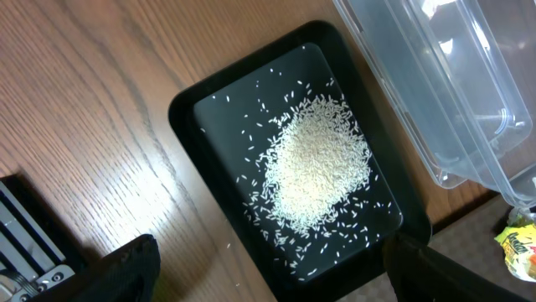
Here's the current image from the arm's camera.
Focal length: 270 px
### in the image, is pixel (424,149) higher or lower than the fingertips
higher

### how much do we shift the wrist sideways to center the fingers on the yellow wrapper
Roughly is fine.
right 12 in

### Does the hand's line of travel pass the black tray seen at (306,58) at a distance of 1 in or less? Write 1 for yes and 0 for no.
0

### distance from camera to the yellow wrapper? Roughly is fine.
~13 in

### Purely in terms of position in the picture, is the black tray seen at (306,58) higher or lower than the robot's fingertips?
higher

